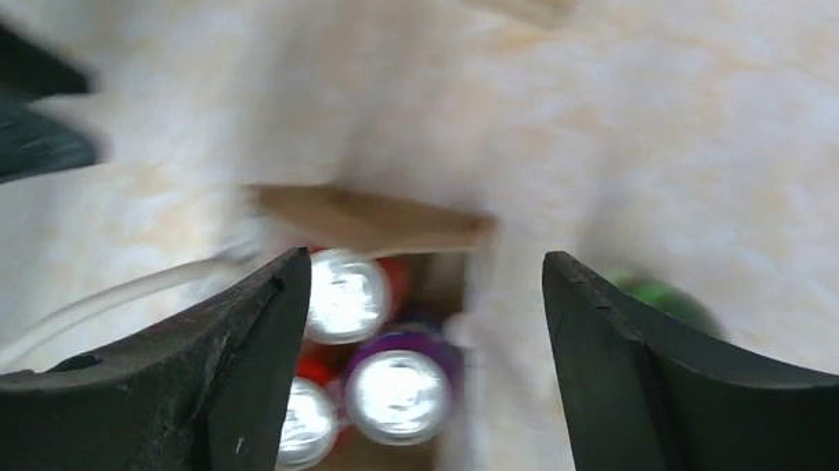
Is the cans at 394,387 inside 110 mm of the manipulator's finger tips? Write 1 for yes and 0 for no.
0
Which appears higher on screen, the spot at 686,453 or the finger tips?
the finger tips
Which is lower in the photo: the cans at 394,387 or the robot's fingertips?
the cans at 394,387
